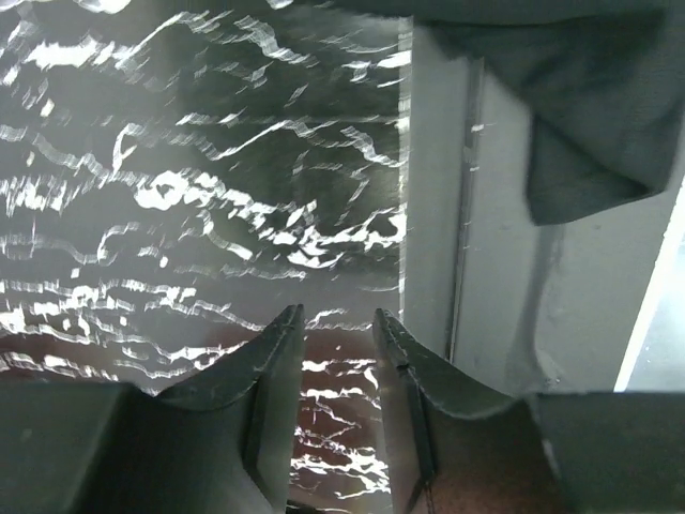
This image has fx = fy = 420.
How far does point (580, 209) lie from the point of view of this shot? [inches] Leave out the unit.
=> 9.8
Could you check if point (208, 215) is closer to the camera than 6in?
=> no
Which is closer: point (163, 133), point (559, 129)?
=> point (559, 129)
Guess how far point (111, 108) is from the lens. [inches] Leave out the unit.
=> 11.3
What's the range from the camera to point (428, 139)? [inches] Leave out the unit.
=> 10.1
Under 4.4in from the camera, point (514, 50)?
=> no
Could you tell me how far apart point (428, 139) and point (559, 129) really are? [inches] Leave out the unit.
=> 2.8
